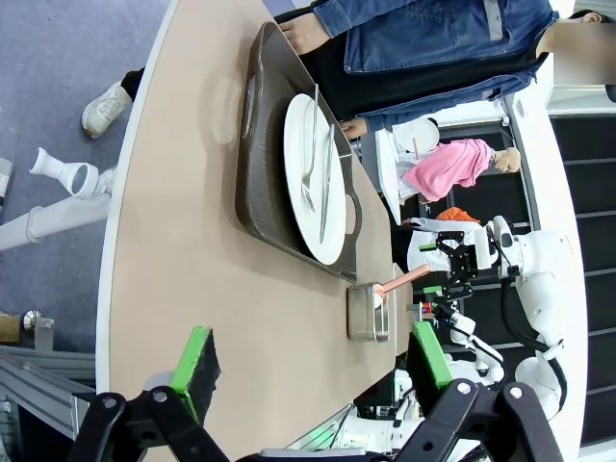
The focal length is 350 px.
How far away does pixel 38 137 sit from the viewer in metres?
0.847

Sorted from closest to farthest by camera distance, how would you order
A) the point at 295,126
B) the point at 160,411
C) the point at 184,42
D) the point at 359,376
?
the point at 160,411 → the point at 184,42 → the point at 295,126 → the point at 359,376

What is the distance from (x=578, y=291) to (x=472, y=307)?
4.693 ft

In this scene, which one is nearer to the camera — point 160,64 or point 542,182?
point 160,64

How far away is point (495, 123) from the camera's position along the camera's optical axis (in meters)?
3.831

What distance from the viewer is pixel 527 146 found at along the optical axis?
3650 mm

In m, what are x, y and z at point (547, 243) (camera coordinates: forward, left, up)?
(0.613, -0.501, -0.014)

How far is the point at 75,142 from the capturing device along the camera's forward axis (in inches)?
38.96

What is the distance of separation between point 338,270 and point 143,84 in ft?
1.359

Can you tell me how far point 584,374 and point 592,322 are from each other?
0.648 meters

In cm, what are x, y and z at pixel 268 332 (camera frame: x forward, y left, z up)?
(36.8, 4.3, -10.4)

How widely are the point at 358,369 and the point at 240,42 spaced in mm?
648

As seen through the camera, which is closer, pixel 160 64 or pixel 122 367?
pixel 122 367

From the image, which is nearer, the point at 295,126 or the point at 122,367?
the point at 122,367

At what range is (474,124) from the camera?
12.926 feet

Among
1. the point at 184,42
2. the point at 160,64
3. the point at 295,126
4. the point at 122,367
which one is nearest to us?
the point at 122,367

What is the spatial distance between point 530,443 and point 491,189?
178.56 inches

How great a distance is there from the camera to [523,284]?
0.662 m

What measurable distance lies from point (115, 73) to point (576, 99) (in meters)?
4.868

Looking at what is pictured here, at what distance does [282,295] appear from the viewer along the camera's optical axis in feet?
1.346

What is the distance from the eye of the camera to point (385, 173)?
58.90 inches

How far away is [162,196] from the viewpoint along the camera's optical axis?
0.241 meters

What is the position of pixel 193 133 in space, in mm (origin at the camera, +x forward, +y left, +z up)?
(282, 98, 89)
